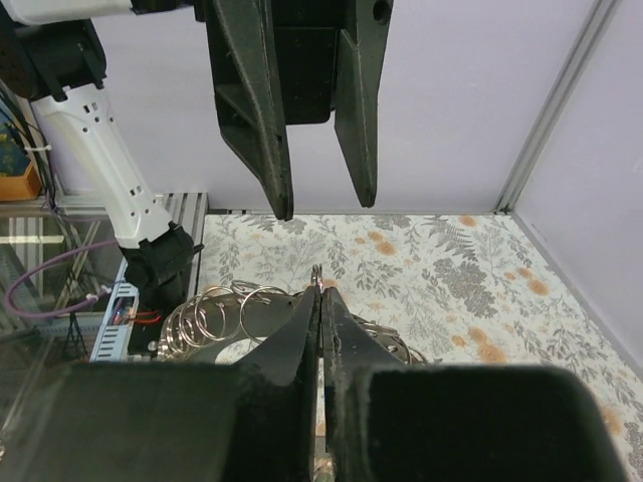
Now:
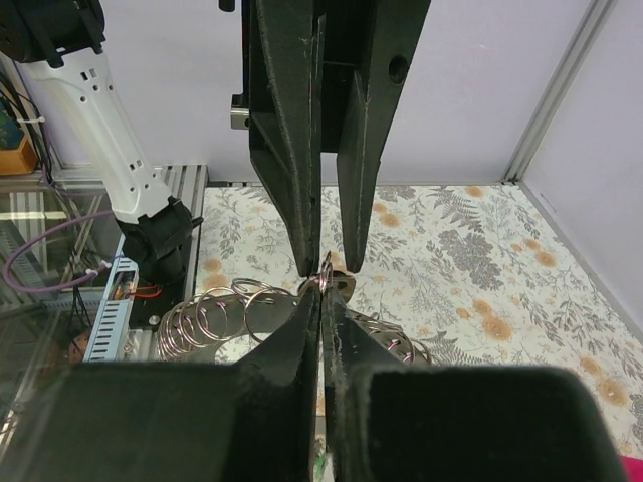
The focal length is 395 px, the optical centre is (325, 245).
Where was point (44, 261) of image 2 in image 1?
[40, 285]
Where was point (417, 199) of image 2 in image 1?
[412, 228]
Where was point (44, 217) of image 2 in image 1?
[43, 241]
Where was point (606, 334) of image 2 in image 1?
[599, 362]
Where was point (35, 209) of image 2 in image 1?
[34, 233]
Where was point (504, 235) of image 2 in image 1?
[498, 264]
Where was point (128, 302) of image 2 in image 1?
[127, 328]
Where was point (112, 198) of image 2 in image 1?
[114, 224]
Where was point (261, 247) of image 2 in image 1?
[260, 274]
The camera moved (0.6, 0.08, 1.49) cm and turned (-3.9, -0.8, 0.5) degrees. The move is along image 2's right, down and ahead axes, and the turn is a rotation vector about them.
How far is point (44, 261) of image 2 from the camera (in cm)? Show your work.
In image 1: (40, 285)
Lens distortion: small
Without the rotation = (40, 285) rotated by (3.9, 0.8, -0.5) degrees = (50, 260)
Disparity in x = 50 - 44 = 6 px, too small to triangulate
Estimated depth ≈ 63.2 cm
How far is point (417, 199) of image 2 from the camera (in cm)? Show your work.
In image 1: (412, 228)
Lens distortion: small
Without the rotation = (412, 228) rotated by (3.9, 0.8, -0.5) degrees = (418, 200)
Disparity in x = 418 - 417 = 1 px, too small to triangulate
Estimated depth ≈ 83.3 cm
